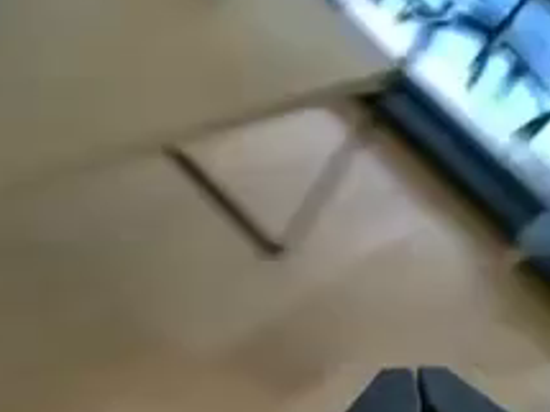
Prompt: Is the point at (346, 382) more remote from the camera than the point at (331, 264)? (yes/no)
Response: no

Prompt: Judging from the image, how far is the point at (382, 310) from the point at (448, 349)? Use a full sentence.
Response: Going straight from the point at (382, 310) to the point at (448, 349) covers 51mm.

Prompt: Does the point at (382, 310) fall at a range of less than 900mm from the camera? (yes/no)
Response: yes

